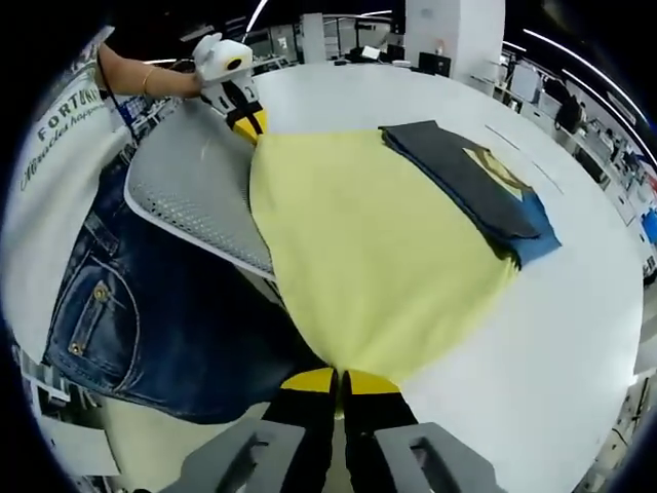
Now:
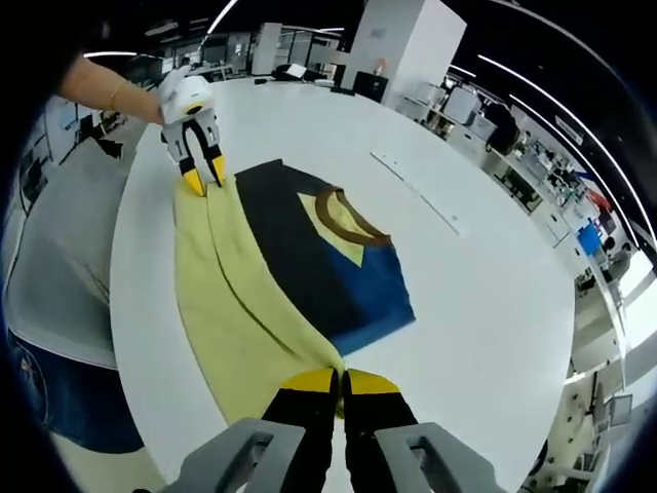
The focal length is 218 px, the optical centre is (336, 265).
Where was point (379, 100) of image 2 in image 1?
[450, 78]
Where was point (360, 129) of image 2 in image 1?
[465, 105]
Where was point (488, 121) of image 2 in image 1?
[552, 99]
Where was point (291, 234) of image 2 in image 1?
[472, 175]
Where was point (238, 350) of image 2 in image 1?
[474, 253]
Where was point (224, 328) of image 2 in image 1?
[458, 235]
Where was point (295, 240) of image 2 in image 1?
[477, 180]
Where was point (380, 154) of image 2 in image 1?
[492, 127]
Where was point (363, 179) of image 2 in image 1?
[493, 144]
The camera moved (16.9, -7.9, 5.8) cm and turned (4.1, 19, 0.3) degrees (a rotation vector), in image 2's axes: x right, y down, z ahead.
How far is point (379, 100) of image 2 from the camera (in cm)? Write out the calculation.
Match in image 1: (450, 78)
Lens distortion: too large to triangulate
Depth by eye ≈ 212.5 cm
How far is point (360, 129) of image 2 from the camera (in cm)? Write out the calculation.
Match in image 1: (465, 105)
Lens distortion: too large to triangulate
Depth by eye ≈ 58.6 cm
